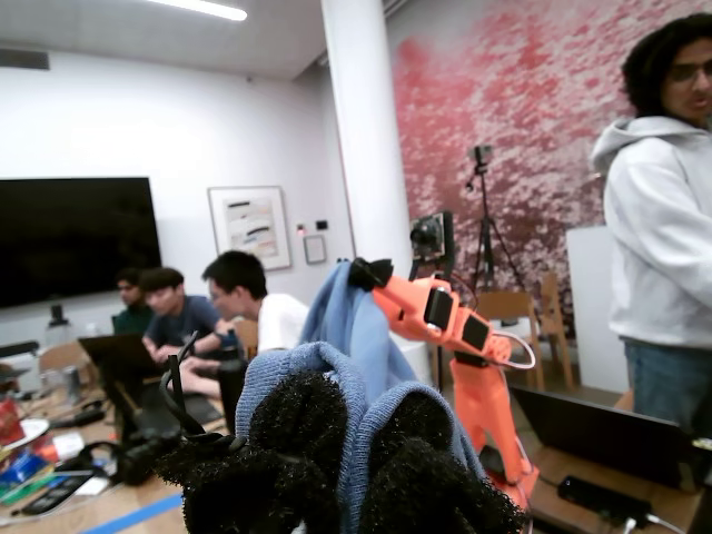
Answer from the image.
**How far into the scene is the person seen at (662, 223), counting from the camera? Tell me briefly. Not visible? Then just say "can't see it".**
The scene depth at the person seen at (662, 223) is 67cm.

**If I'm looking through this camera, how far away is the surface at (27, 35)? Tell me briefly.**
The surface at (27, 35) is at a depth of 227cm.

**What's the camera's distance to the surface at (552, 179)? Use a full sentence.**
The surface at (552, 179) has a depth from the camera of 180cm.

